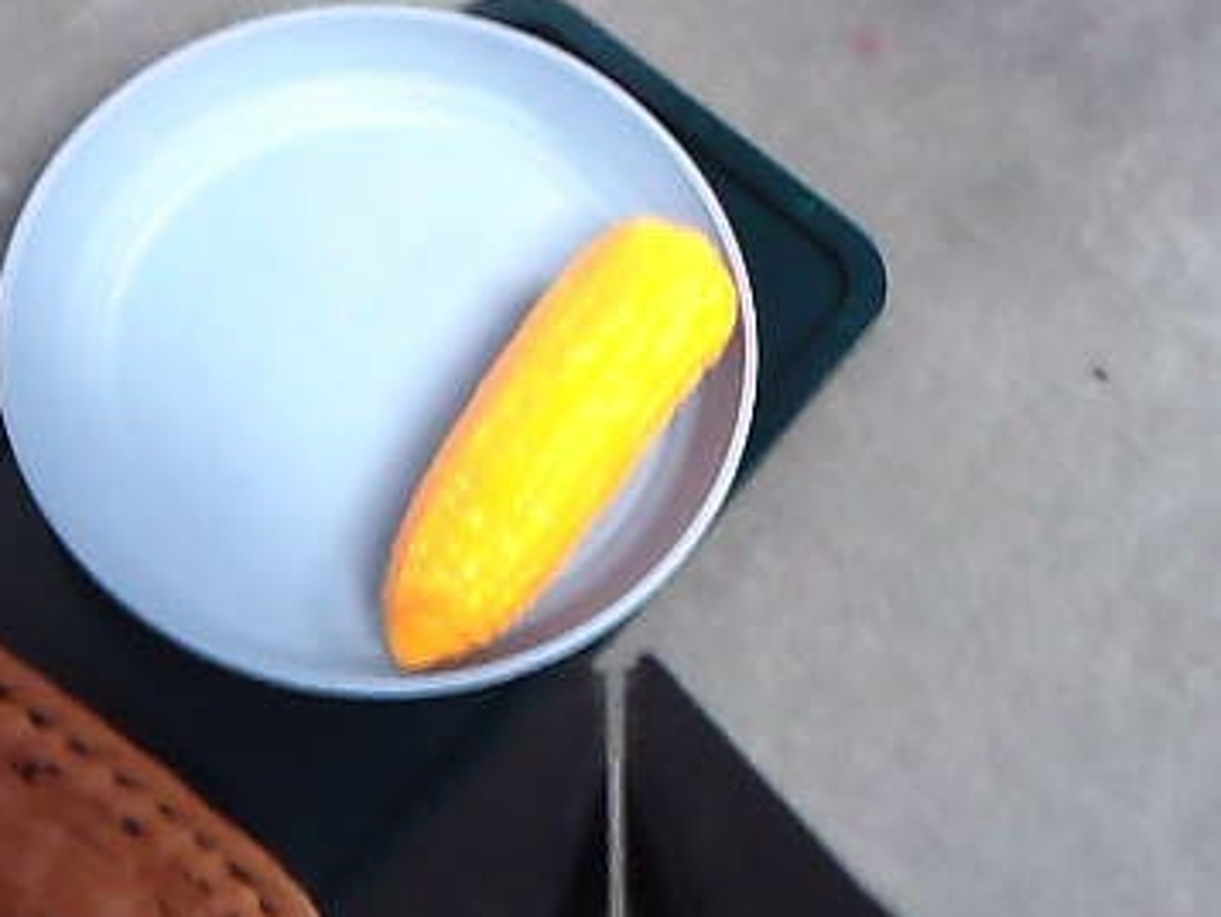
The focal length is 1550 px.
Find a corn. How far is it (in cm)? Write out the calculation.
Pixel: (610, 350)
Opposite edges: (394, 650), (695, 235)
Size in the image = sqrt((695 - 394)^2 + (650 - 235)^2) = 513 px
True size ≈ 14.1 cm
Depth = focal length * true size / size in the image = 1550 * 14.1 / 513 = 42.6 cm
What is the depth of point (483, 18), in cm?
50.9
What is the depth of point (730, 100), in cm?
51.1
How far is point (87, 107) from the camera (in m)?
0.47
